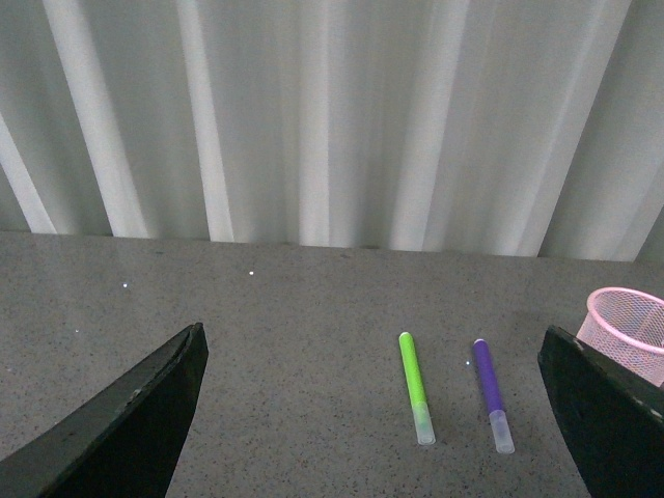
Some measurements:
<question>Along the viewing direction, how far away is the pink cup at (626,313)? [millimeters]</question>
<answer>425 mm</answer>
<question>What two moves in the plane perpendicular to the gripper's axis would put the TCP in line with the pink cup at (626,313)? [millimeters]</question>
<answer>right by 296 mm and down by 195 mm</answer>
